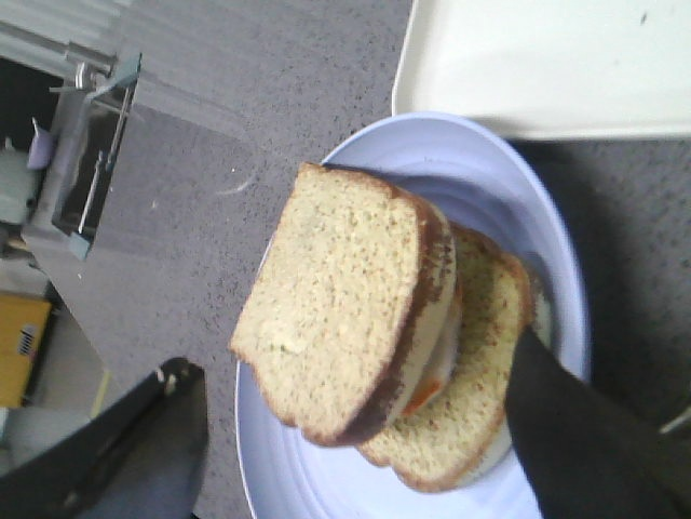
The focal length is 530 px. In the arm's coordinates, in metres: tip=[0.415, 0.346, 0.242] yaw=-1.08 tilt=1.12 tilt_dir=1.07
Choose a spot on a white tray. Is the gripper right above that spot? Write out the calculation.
White tray: at (538, 69)
Where the gripper would land: (601, 440)
Gap right in the image ≈ 0.017 m (as if seen from straight overhead; perspective puts the point's pixel left of the landing spot)
Gap up in the image ≈ 0.146 m
Image right, in the arm's axes = (cos(yaw), sin(yaw)) = (cos(-1.08), sin(-1.08)) = (0.471, -0.882)
Image up, in the arm's axes = (-sin(yaw), cos(yaw)) = (0.882, 0.471)
Move = gap right × image right + gap up × image up = 0.017 × (0.471, -0.882) + 0.146 × (0.882, 0.471) = (0.137, 0.054) m
New position = tip + move = (0.415, 0.346) + (0.137, 0.054) = (0.552, 0.400) m
Length of the move = √(0.137² + 0.054²) = 0.147 m
Lined up (within 0.02 m)? 0.147 ≥ 0.02, so no
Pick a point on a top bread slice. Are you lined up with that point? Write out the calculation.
Top bread slice: at (343, 314)
Where the gripper would land: (601, 440)
Gap right in the image ≈ -0.060 m
Gap up in the image ≈ 0.048 m
Image right, in the arm's axes = (cos(yaw), sin(yaw)) = (cos(-1.08), sin(-1.08)) = (0.471, -0.882)
Image up, in the arm's axes = (-sin(yaw), cos(yaw)) = (0.882, 0.471)
Move = gap right × image right + gap up × image up = -0.060 × (0.471, -0.882) + 0.048 × (0.882, 0.471) = (0.014, 0.076) m
New position = tip + move = (0.415, 0.346) + (0.014, 0.076) = (0.429, 0.422) m
Length of the move = √(0.014² + 0.076²) = 0.077 m
Lined up (within 0.02 m)? 0.077 ≥ 0.02, so no
